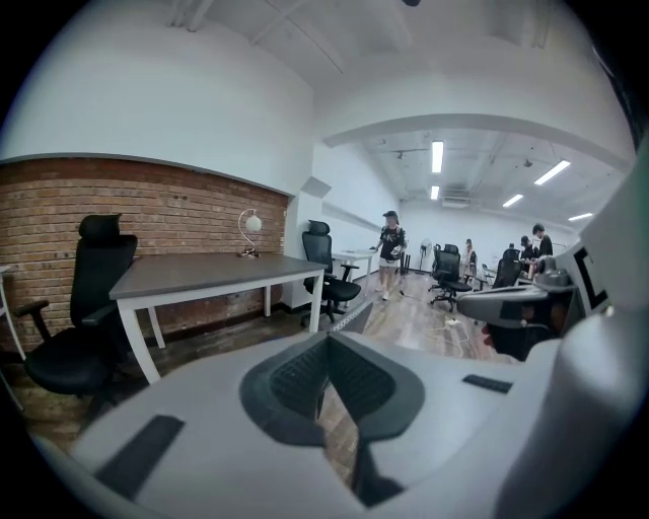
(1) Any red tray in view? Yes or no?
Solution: no
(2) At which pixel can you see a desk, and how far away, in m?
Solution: (207, 274), 0.6 m
